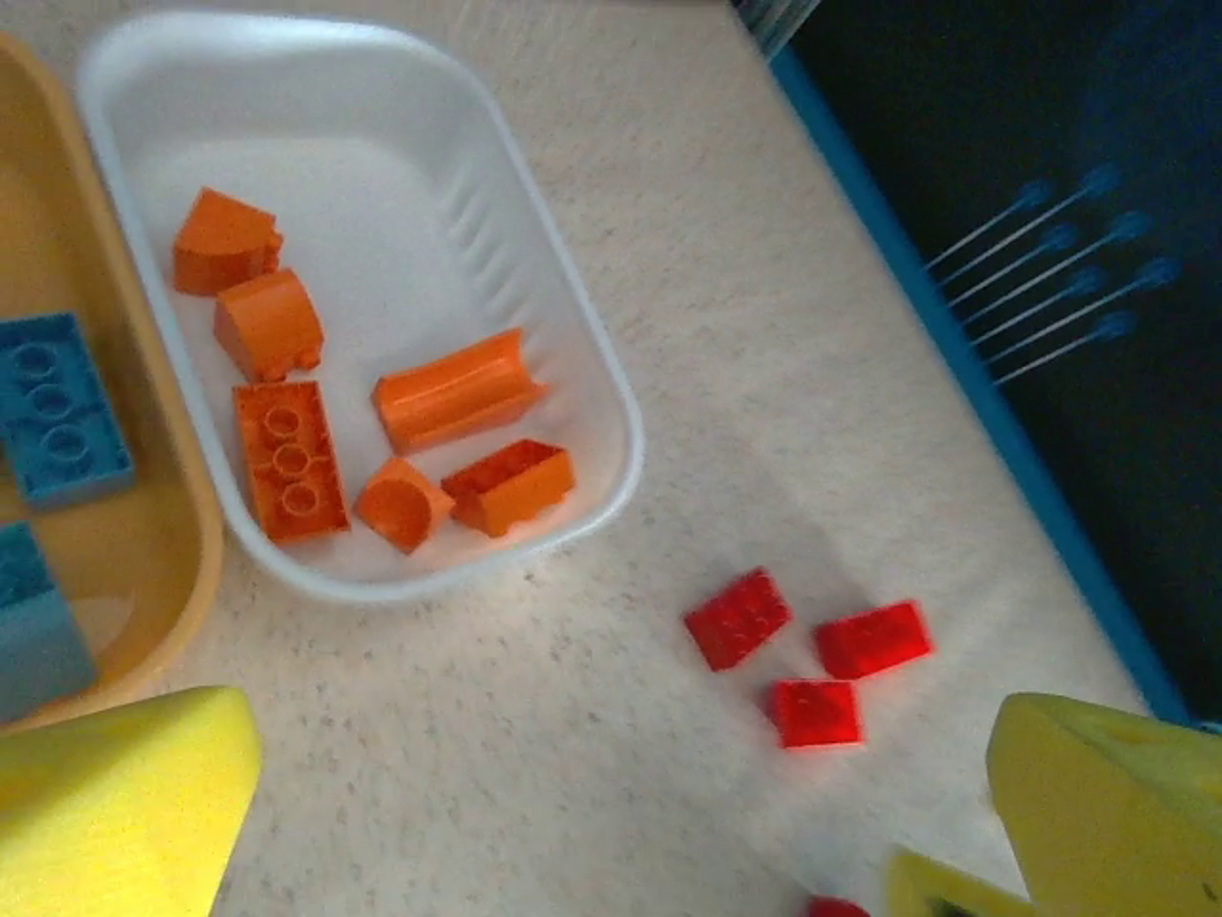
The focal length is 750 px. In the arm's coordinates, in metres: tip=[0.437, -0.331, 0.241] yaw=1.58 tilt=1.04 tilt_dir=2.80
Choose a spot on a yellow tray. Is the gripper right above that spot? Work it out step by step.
Yellow tray: at (134, 554)
Spot straight below the gripper: (313, 794)
Offset right in the image ~ -0.076 m
Offset up in the image ~ 0.074 m
Image right, in the arm's axes = (cos(yaw), sin(yaw)) = (cos(1.58), sin(1.58)) = (-0.009, 1.000)
Image up, in the arm's axes = (-sin(yaw), cos(yaw)) = (-1.000, -0.009)
Move = offset right * image right + offset up * image up = -0.076 * (-0.009, 1.000) + 0.074 * (-1.000, -0.009) = (-0.073, -0.077) m
New position = tip + move = (0.437, -0.331) + (-0.073, -0.077) = (0.364, -0.408) m
Length of the move = sqrt((-0.073)**2 + (-0.077)**2) = 0.106 m
Lined up (within 0.02 m)? 0.106 >= 0.02, so no
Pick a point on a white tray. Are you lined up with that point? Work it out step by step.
White tray: at (350, 128)
Spot straight below the gripper: (313, 794)
Offset right in the image ~ -0.041 m (as if seen from straight overhead; perspective puts the point's pixel right of the landing spot)
Offset up in the image ~ 0.291 m
Image right, in the arm's axes = (cos(yaw), sin(yaw)) = (cos(1.58), sin(1.58)) = (-0.009, 1.000)
Image up, in the arm's axes = (-sin(yaw), cos(yaw)) = (-1.000, -0.009)
Move = offset right * image right + offset up * image up = -0.041 * (-0.009, 1.000) + 0.291 * (-1.000, -0.009) = (-0.291, -0.044) m
New position = tip + move = (0.437, -0.331) + (-0.291, -0.044) = (0.146, -0.375) m
Length of the move = sqrt((-0.291)**2 + (-0.044)**2) = 0.294 m
Lined up (within 0.02 m)? 0.294 >= 0.02, so no
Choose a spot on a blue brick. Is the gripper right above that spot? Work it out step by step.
Blue brick: at (62, 434)
Spot straight below the gripper: (313, 794)
Offset right in the image ~ -0.105 m
Offset up in the image ~ 0.105 m
Image right, in the arm's axes = (cos(yaw), sin(yaw)) = (cos(1.58), sin(1.58)) = (-0.009, 1.000)
Image up, in the arm's axes = (-sin(yaw), cos(yaw)) = (-1.000, -0.009)
Move = offset right * image right + offset up * image up = -0.105 * (-0.009, 1.000) + 0.105 * (-1.000, -0.009) = (-0.104, -0.106) m
New position = tip + move = (0.437, -0.331) + (-0.104, -0.106) = (0.333, -0.437) m
Length of the move = sqrt((-0.104)**2 + (-0.106)**2) = 0.148 m
Lined up (within 0.02 m)? 0.148 >= 0.02, so no
